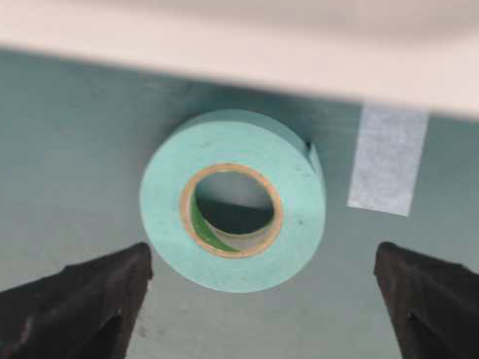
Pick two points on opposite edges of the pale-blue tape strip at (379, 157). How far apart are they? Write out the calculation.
Actual span: about 1.8 cm
Endpoints: (354, 154), (419, 164)
Span in pixels = sqrt((419 - 354)^2 + (164 - 154)^2) = 66 px
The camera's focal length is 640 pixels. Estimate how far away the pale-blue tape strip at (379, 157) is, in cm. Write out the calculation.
Depth = focal length * actual span / span in pixels = 640 * 1.8 / 66 = 17.5 cm
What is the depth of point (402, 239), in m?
0.189
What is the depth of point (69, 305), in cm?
11.3
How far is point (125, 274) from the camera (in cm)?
14.6
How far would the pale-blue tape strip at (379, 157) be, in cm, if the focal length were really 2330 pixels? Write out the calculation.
Depth = focal length * actual span / span in pixels = 2330 * 1.8 / 66 = 63.5 cm
